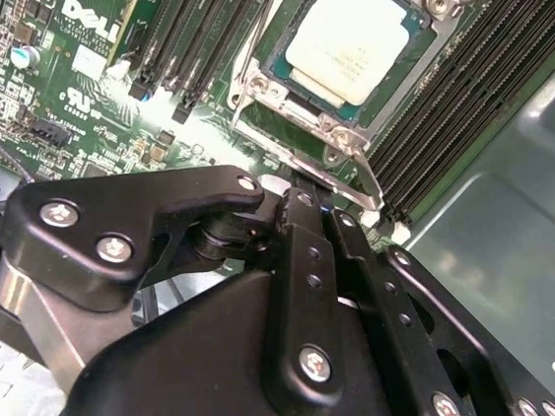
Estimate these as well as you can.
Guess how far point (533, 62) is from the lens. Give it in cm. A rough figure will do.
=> 18 cm
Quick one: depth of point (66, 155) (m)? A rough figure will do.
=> 0.20 m
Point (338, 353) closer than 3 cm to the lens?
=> no
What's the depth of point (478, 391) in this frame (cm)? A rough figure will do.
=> 9 cm
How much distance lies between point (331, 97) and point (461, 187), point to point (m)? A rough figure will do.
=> 0.09 m
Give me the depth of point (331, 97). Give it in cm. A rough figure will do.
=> 18 cm
